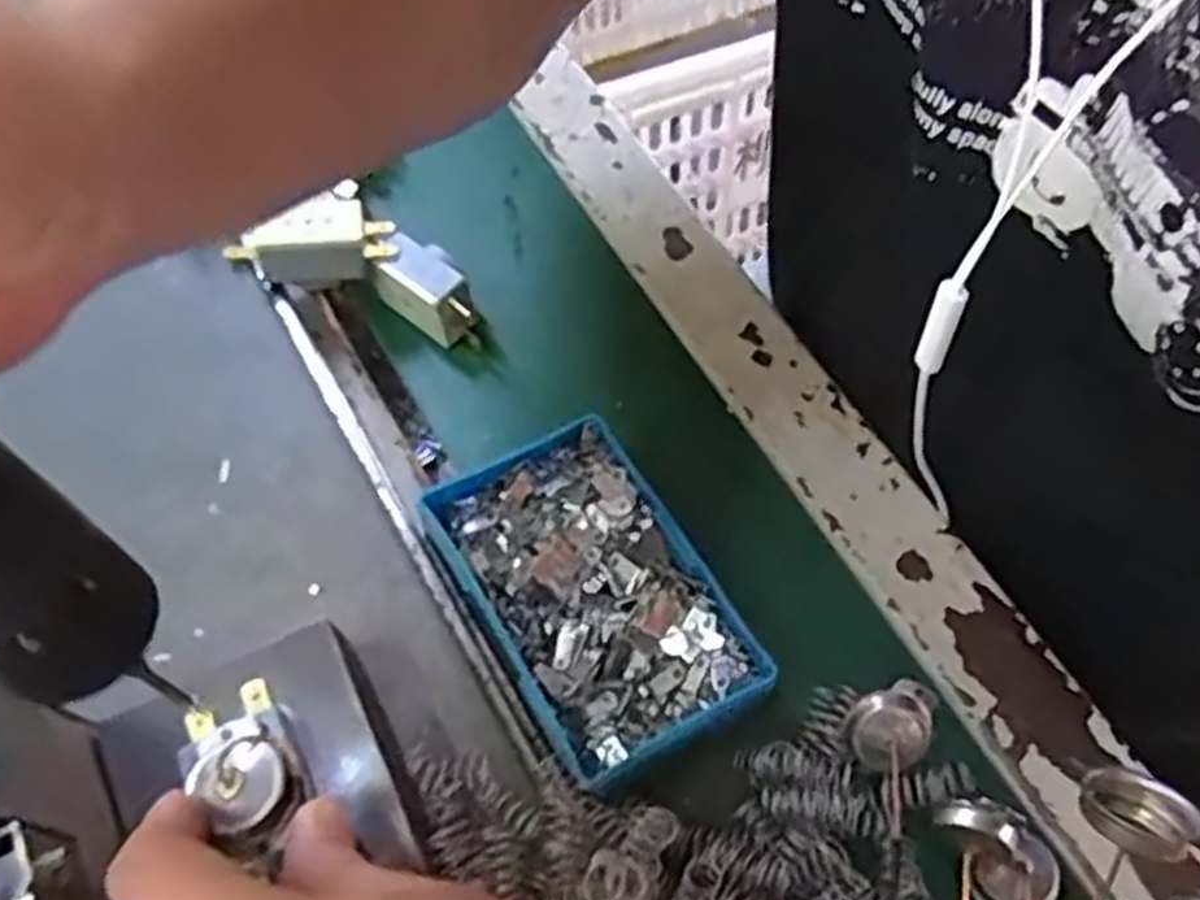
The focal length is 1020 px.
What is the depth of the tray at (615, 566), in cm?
33.8
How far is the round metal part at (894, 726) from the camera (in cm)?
32.2
